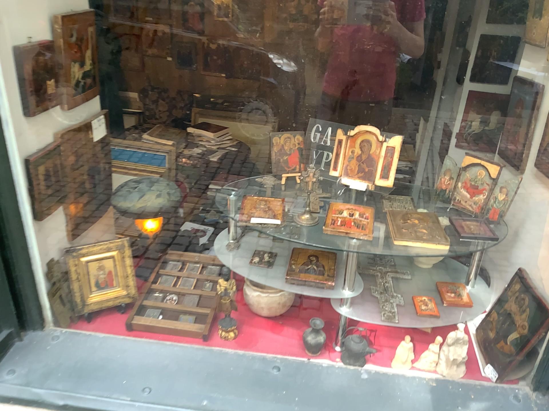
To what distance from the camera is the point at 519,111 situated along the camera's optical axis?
1030mm

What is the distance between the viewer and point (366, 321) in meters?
1.41

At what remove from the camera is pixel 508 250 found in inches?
59.8

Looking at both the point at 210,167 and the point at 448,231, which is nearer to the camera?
the point at 210,167

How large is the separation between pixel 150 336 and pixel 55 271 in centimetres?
35

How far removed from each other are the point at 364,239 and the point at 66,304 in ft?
3.12

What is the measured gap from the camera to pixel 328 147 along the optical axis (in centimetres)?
108

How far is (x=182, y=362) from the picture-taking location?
4.31 ft

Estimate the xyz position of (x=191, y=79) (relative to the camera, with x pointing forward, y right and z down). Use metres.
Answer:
(1.03, -0.18, -0.29)

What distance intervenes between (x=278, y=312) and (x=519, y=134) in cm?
89

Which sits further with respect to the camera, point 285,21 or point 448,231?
point 448,231

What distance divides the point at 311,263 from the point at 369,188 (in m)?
0.39

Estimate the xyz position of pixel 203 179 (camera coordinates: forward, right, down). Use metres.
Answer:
(1.15, -0.17, -0.07)

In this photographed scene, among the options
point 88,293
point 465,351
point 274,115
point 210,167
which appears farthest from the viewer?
point 88,293

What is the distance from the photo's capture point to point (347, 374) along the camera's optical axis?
1301 mm

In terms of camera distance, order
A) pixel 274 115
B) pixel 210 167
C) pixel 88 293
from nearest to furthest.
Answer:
pixel 274 115 < pixel 210 167 < pixel 88 293

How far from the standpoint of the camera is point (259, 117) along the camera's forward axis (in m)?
1.05

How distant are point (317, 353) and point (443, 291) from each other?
43cm

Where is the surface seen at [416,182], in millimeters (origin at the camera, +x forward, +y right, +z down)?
(1094, 350, -57)

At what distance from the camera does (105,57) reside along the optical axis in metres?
1.02

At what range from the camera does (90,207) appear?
159cm

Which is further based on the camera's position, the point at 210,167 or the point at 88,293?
the point at 88,293

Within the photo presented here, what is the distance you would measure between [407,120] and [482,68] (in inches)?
7.0
